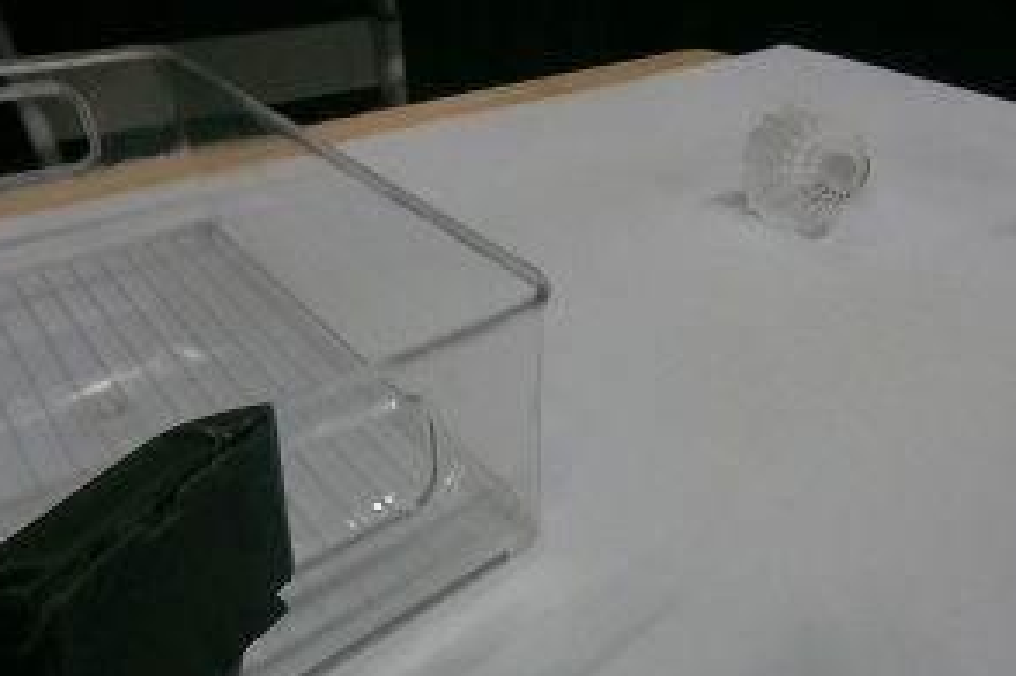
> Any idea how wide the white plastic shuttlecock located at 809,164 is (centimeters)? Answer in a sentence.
The breadth of the white plastic shuttlecock located at 809,164 is about 6.1 cm.
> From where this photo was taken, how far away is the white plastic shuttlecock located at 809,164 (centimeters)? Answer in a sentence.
The camera is separated from the white plastic shuttlecock located at 809,164 by 38.4 cm.
